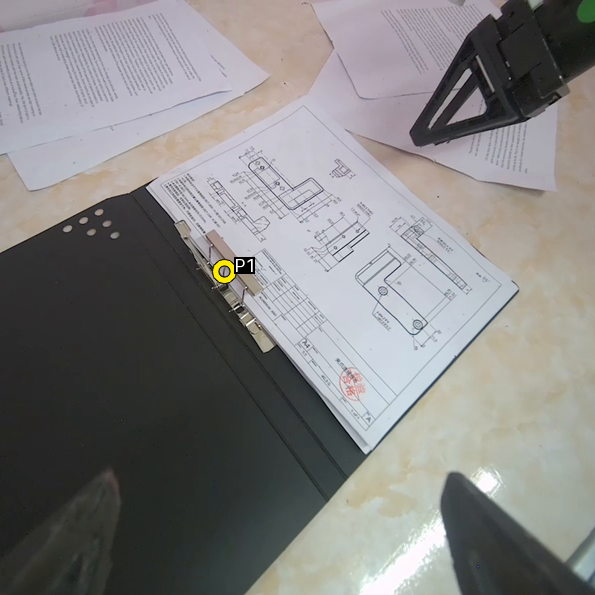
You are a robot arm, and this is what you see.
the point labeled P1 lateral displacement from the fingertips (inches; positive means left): 1.6
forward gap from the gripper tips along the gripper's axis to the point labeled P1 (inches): 7.9
